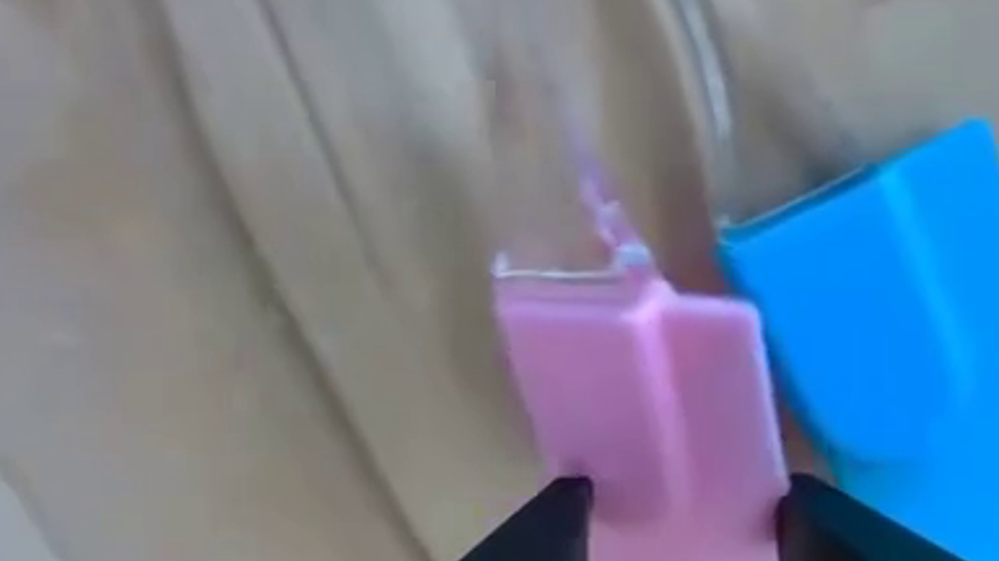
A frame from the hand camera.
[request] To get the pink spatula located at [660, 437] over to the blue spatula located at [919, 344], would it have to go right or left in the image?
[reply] right
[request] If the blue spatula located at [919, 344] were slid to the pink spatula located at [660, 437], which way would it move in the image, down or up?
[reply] down
